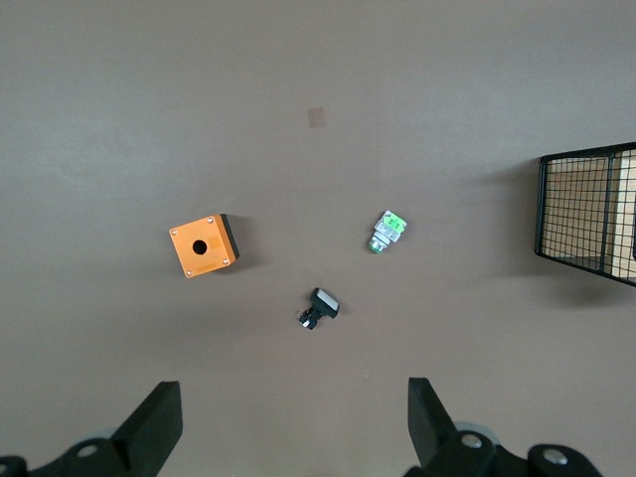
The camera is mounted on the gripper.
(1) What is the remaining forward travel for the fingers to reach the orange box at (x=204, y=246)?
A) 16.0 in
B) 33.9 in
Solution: A
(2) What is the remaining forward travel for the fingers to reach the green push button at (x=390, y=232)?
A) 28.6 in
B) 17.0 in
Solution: B
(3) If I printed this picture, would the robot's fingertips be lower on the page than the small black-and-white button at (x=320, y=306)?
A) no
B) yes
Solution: B
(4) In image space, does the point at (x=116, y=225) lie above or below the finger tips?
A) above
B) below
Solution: A
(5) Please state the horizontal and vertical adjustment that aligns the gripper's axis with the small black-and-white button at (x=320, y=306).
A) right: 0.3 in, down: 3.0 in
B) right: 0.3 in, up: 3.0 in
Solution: A
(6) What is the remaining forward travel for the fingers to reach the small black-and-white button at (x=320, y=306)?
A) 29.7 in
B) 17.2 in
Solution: B
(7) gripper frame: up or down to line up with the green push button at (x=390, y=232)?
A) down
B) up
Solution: B
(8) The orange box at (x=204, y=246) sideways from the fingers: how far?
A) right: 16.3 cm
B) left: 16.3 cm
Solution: B
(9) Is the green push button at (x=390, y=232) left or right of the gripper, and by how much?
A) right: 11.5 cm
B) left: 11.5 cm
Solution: A
